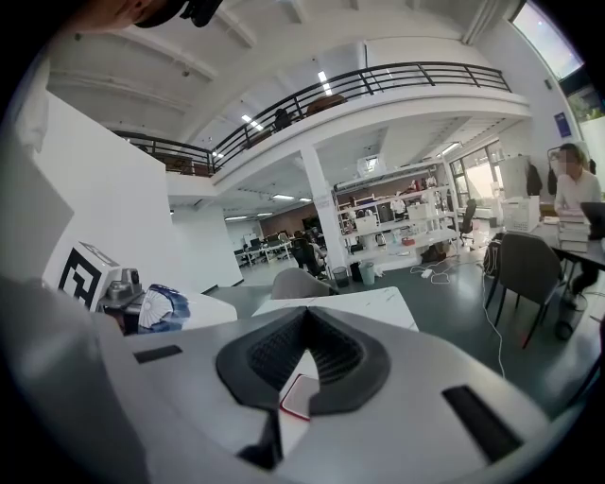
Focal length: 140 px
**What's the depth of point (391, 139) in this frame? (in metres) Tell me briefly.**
Depth: 2.57 m.

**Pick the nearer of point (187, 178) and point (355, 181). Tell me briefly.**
I'd say point (355, 181).

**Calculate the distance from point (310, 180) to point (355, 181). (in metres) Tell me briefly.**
approx 0.74 m

